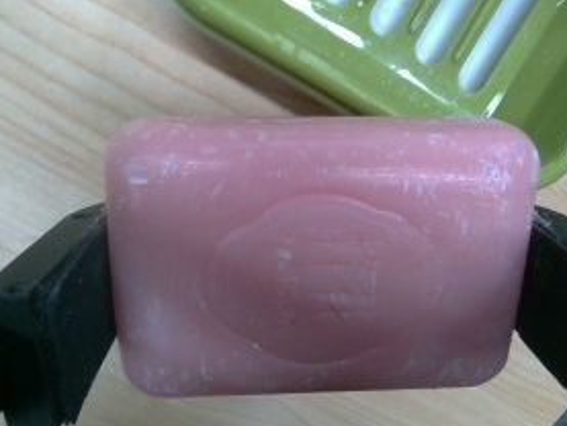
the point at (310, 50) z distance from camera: 11 cm
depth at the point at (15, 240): 15 cm
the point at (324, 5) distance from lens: 13 cm
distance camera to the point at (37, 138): 14 cm
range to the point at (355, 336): 7 cm
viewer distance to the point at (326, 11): 13 cm
